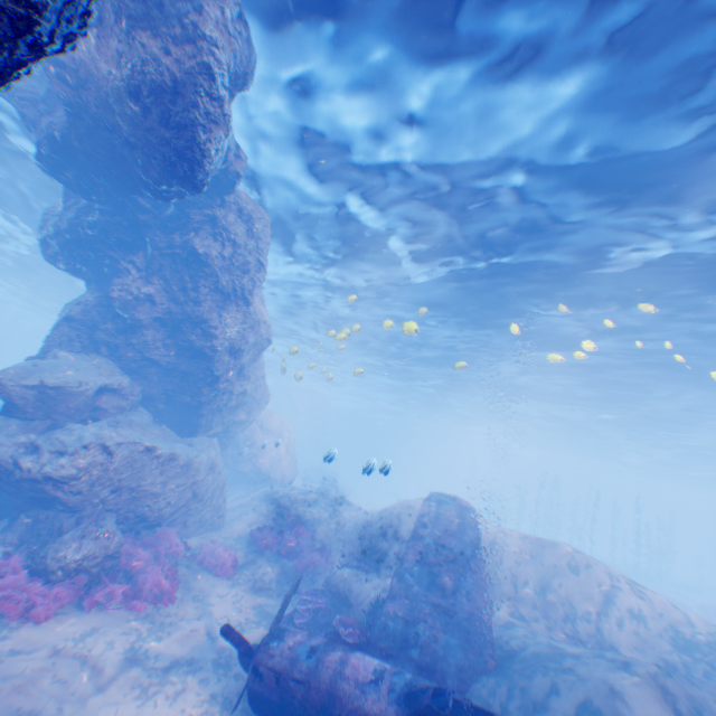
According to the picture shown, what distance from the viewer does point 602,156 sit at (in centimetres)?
879

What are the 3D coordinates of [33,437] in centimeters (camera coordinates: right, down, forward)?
(-865, 213, 952)

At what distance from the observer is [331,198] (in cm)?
1269

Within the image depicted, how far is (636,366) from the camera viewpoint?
64.5 feet

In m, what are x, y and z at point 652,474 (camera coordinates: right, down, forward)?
(44.80, 17.77, 54.41)

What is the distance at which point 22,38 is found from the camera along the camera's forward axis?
8.43ft

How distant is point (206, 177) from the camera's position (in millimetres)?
8352

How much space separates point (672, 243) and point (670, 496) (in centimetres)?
9222

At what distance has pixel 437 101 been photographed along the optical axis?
8.50 m

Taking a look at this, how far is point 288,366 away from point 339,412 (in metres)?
36.5

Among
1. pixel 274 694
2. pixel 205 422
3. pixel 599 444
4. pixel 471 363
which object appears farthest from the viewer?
pixel 599 444

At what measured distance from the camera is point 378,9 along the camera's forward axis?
7.07 m

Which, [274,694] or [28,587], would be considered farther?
[28,587]

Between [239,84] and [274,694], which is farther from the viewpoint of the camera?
[239,84]

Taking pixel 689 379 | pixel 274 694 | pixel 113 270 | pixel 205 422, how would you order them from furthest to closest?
pixel 689 379 → pixel 205 422 → pixel 113 270 → pixel 274 694

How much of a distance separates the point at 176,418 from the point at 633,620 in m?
16.4

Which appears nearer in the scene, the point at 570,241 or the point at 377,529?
the point at 570,241

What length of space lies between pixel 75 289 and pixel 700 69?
42.1 m

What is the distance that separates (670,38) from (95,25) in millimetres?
10368

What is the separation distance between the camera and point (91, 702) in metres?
6.13

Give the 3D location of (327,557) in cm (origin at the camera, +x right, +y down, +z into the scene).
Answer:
(-116, 754, 1352)

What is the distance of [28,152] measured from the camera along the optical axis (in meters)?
14.5

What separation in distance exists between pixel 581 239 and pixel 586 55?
5.84 metres
